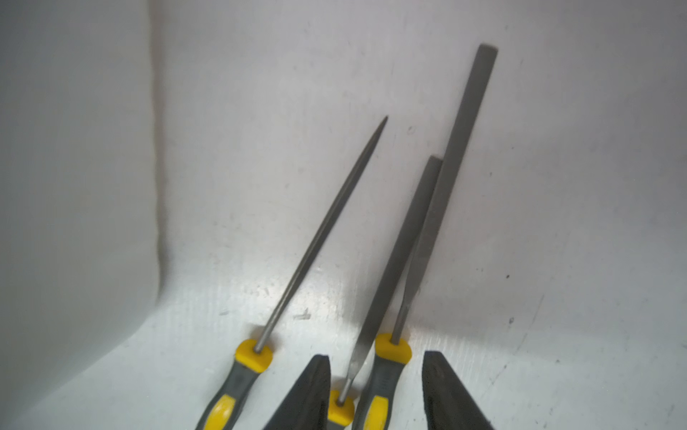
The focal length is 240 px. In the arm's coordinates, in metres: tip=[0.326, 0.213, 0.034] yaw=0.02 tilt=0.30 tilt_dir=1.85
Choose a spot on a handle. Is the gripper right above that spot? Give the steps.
Handle: at (223, 411)
Going straight down, the gripper lands at: (367, 334)
Error right in the image ≈ -0.065 m
Error up in the image ≈ -0.032 m
Image right, in the arm's axes = (cos(yaw), sin(yaw)) = (cos(0.02), sin(0.02)) = (1.000, 0.020)
Image up, in the arm's axes = (-sin(yaw), cos(yaw)) = (-0.020, 1.000)
Move = error right × image right + error up × image up = -0.065 × (1.000, 0.020) + (-0.032) × (-0.020, 1.000) = (-0.064, -0.033) m
Goal = tip + move = (0.326, 0.213) + (-0.064, -0.033) = (0.262, 0.180) m
Distance to move = √((-0.064)² + (-0.033)²) = 0.072 m
Lined up (within 0.02 m)? 0.072 ≥ 0.02, so no
